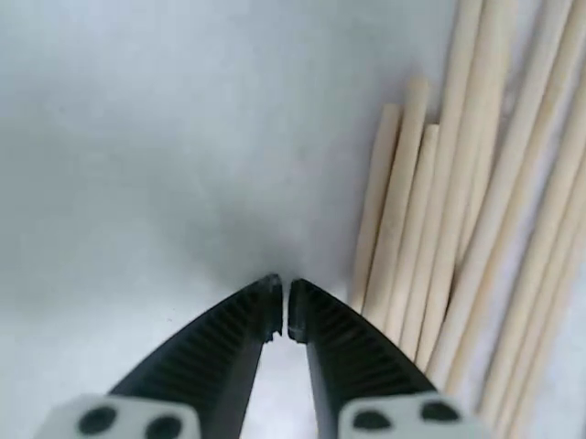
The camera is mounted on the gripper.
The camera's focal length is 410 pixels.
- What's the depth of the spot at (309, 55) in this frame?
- ~11.8 centimetres
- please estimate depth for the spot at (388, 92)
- ~12.4 centimetres
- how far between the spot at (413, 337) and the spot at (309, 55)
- ~10.0 centimetres
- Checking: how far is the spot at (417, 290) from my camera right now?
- ~14.0 centimetres
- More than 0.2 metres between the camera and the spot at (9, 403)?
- no
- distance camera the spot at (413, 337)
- ~14.6 centimetres
